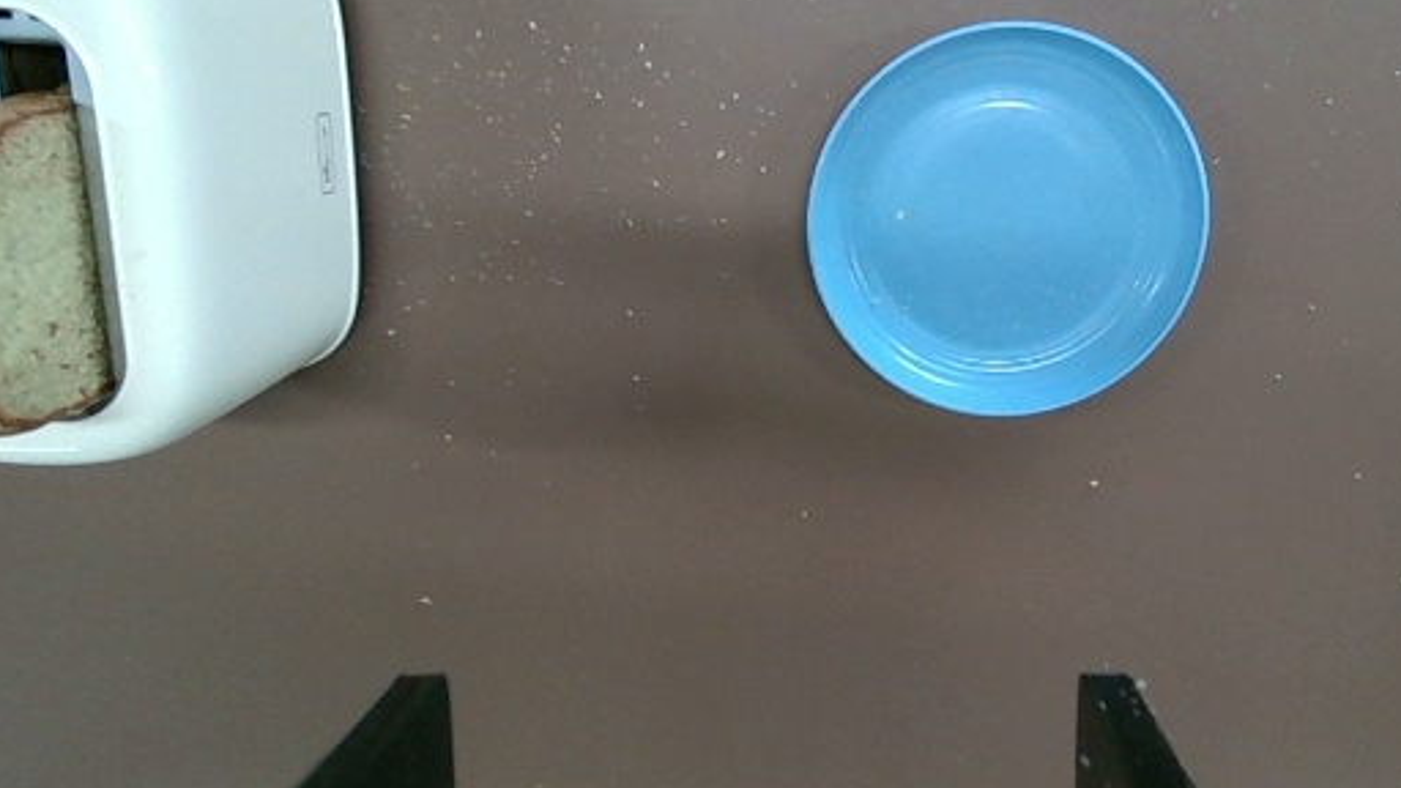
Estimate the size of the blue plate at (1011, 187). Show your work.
Real size ≈ 19.7 cm
Edge pixels: (808, 218), (1208, 218)
Apparent size = 1208 - 808 = 400 px
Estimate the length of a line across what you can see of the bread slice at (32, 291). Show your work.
Real size ≈ 11.4 cm
Edge pixels: (32, 94), (32, 428)
Apparent size = 428 - 94 = 334 px
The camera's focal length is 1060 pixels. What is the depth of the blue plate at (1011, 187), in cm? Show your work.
Depth = focal length × real size / apparent size = 1060 × 19.7 / 400 = 52.2 cm
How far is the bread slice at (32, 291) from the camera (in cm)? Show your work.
Depth = focal length × real size / apparent size = 1060 × 11.4 / 334 = 36.2 cm
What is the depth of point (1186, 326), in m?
0.56
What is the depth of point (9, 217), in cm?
34.5
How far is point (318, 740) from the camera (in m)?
0.62
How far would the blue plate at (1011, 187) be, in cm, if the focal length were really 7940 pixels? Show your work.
Depth = focal length × real size / apparent size = 7940 × 19.7 / 400 = 391.0 cm
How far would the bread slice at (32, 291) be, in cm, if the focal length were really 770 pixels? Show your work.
Depth = focal length × real size / apparent size = 770 × 11.4 / 334 = 26.3 cm
